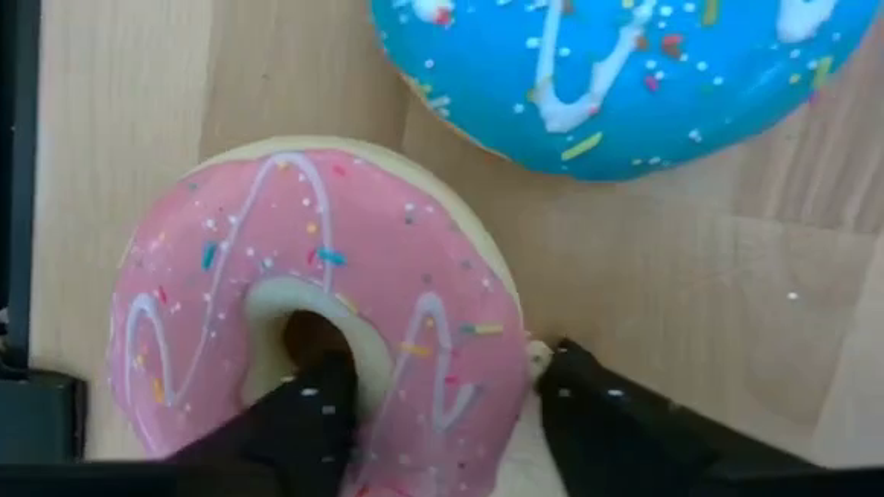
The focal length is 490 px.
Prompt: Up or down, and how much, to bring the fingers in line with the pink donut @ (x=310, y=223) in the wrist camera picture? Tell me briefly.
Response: Nudge it 3.7 centimeters up.

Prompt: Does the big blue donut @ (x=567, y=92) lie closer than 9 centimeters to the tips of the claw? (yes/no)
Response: Yes

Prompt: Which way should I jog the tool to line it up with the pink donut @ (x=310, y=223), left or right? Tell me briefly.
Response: It's left for the pink donut @ (x=310, y=223).

